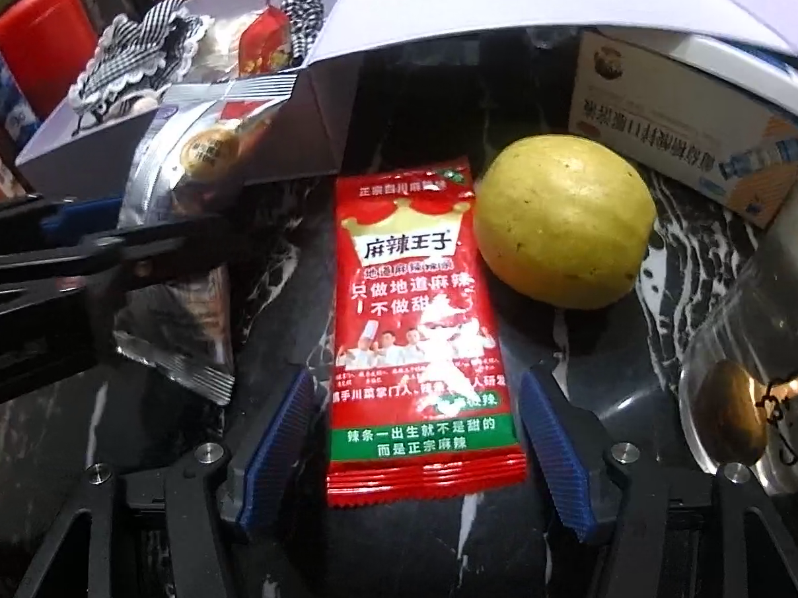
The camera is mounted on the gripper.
Depth of the red flat snack packet at (x=419, y=315) from the viewer? (in cm) Number only.
13.2
Give your best guess for how wide the red flat snack packet at (x=419, y=315) is. (in cm) Number only.
5.3
